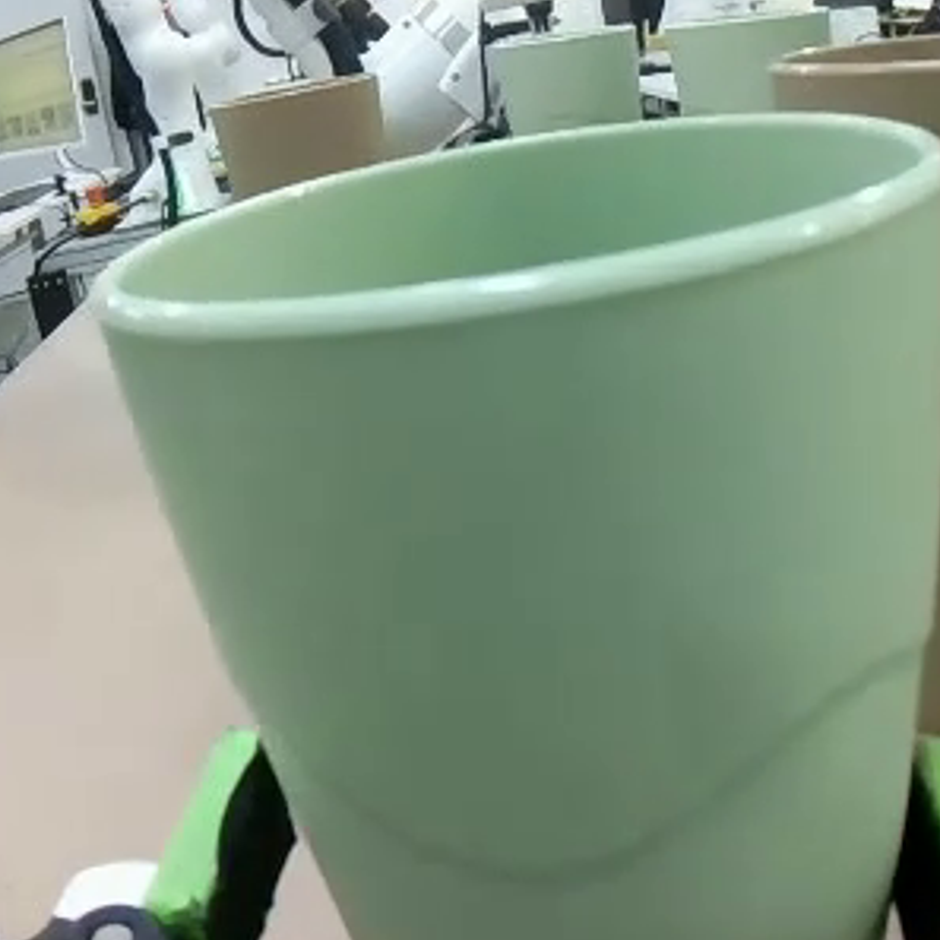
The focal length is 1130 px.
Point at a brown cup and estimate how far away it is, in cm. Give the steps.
Position in the image: (305, 131)
Edge pixels: (224, 152), (380, 110)
Span in pixels = √((380 - 224)² + (152 - 110)²) = 162 px
True span ≈ 8.0 cm
Distance from the camera = focal length · true span / span in pixels = 1130 · 8.0 / 162 = 55.8 cm
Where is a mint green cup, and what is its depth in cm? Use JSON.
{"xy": [545, 435], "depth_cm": 6.9}
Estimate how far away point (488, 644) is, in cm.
7.7
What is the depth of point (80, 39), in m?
3.062
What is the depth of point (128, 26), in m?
2.425
